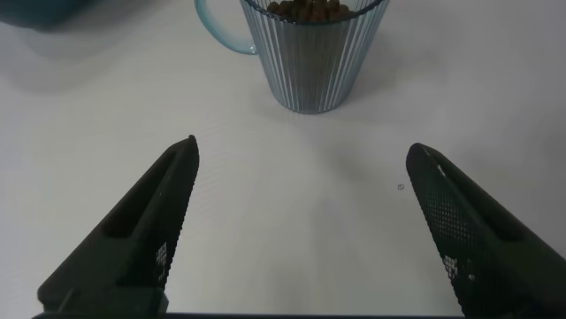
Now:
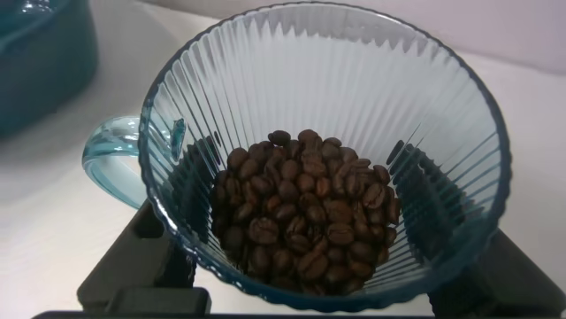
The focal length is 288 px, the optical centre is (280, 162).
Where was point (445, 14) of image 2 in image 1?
out of view
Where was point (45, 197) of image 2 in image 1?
[117, 49]
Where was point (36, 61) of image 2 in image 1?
out of view
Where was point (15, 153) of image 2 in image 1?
[89, 20]
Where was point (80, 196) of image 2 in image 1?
[142, 47]
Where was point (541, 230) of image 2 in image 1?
[517, 61]
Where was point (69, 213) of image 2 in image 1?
[136, 59]
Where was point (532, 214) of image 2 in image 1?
[512, 49]
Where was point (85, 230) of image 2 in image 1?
[150, 70]
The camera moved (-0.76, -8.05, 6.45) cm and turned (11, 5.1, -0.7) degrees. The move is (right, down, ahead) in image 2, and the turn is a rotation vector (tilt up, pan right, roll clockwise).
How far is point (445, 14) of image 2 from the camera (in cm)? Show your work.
Same point in image 1: out of view, so can't triangulate
Depth ≈ 25.0 cm
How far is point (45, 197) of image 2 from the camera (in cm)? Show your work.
Same point in image 1: (117, 49)
Lens distortion: small
With the camera's turn undone = (117, 49) rotated by (-11, -5.1, 0.7) degrees = (93, 103)
Shift in y = 103 - 197 = -94 px
Pixels from centre = 103 - 162 = -59 px
Depth = (focal length · move down - pixels from centre · move ahead) / shift = (288 · (-8.05) - (-59) · 6.45) / (-94) = (-2318.4 - (-380.55)) / (-94) = -1937.85 / (-94) = 20.6 cm
